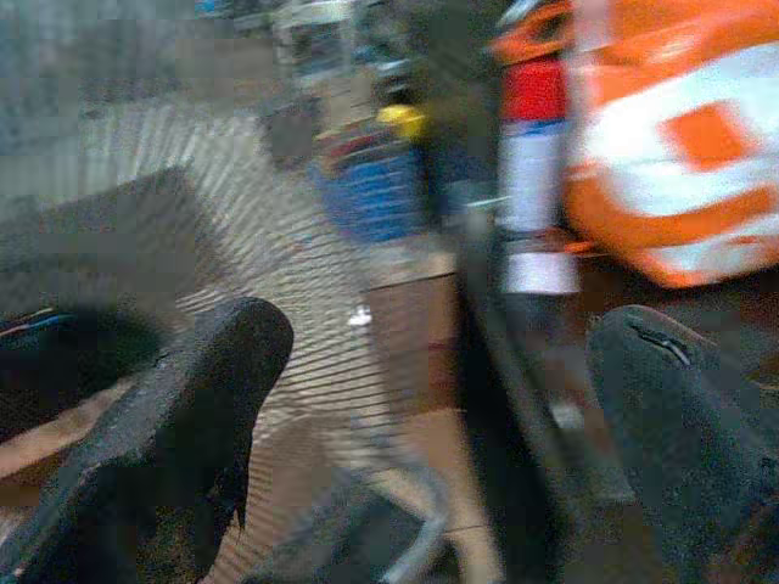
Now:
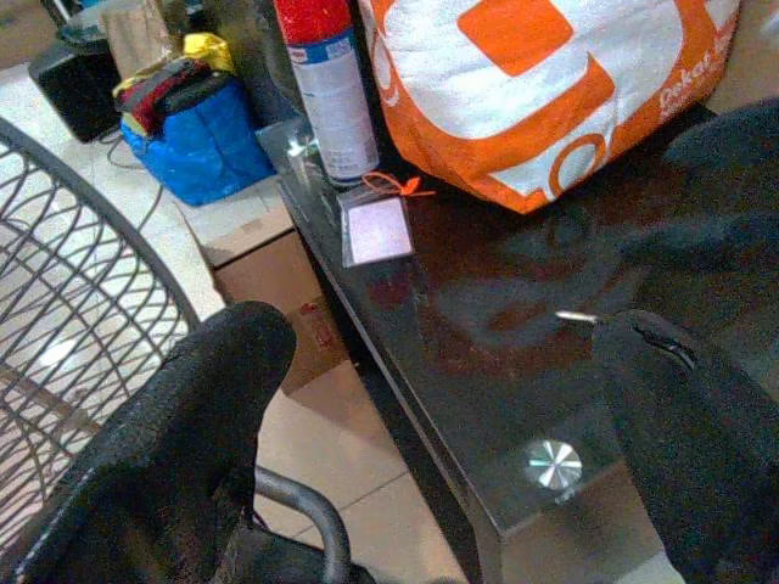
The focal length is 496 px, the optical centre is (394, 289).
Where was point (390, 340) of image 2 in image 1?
[543, 345]
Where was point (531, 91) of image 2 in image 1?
[706, 189]
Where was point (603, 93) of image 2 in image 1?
[768, 204]
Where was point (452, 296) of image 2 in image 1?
hidden
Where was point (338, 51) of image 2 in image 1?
[548, 132]
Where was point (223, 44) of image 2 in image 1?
[417, 118]
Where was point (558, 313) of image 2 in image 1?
hidden
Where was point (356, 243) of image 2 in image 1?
[525, 276]
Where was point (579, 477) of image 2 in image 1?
hidden
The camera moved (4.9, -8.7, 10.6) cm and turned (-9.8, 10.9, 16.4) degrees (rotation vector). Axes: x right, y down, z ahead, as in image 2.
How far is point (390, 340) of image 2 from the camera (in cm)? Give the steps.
Match in image 1: (543, 345)
Lens distortion: small
With the camera's turn undone = (543, 345) rotated by (9.8, -10.9, -16.4) degrees = (443, 231)
Disparity in y = 231 - 340 = -109 px
Pixels from centre = 231 - 289 = -58 px
Depth = (focal length * move down - pixels from centre * move ahead) / disparity = (496 * (-8.7) - (-58) * 10.6) / (-109) = (-4315.2 - (-614.8)) / (-109) = -3700.4 / (-109) = 33.9 cm
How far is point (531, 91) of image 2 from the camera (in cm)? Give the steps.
Match in image 1: (706, 189)
Lens distortion: small
With the camera's turn undone = (706, 189) rotated by (9.8, -10.9, -16.4) degrees = (553, 40)
Disparity in y = 40 - 91 = -51 px
Pixels from centre = 40 - 289 = -249 px
Depth = (focal length * move down - pixels from centre * move ahead) / disparity = (496 * (-8.7) - (-249) * 10.6) / (-51) = (-4315.2 - (-2639.4)) / (-51) = -1675.8 / (-51) = 32.9 cm
